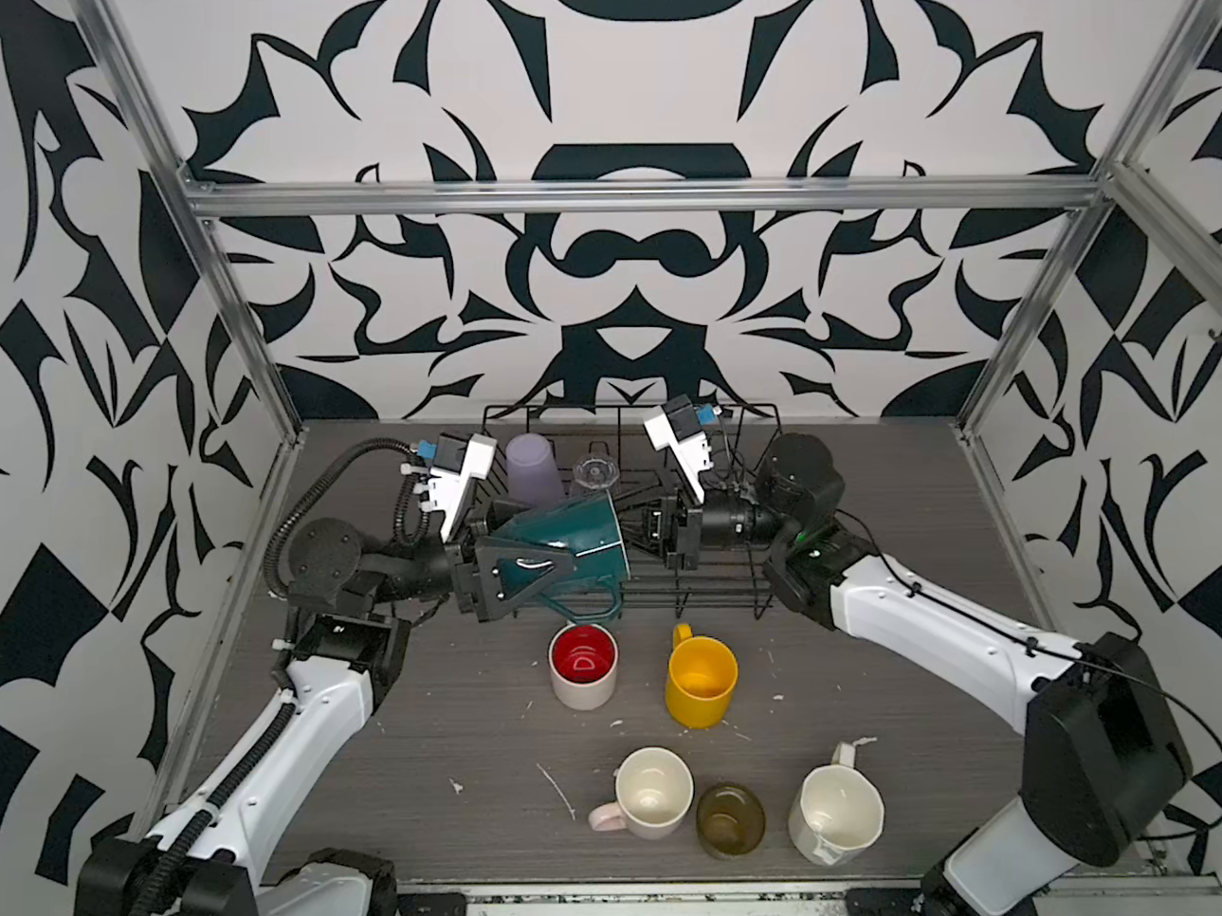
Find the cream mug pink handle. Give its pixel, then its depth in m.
(653, 796), 0.834 m
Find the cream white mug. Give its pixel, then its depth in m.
(836, 813), 0.824 m
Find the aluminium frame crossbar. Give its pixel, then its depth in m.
(605, 196), 0.954 m
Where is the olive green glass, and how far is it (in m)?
(731, 819), 0.822 m
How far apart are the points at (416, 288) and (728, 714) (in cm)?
75.4
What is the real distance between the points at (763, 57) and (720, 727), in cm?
80.3
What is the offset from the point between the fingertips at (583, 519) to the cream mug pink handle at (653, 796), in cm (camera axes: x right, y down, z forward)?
7.7, 32.8, 16.5
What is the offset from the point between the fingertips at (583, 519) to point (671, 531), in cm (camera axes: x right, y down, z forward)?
8.1, 1.1, -1.6
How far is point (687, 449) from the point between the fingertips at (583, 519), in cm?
11.6
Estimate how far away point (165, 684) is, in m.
0.943
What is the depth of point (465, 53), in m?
0.833
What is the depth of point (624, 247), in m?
1.028
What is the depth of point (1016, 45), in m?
0.831
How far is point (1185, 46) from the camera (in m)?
0.805
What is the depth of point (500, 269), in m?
1.060
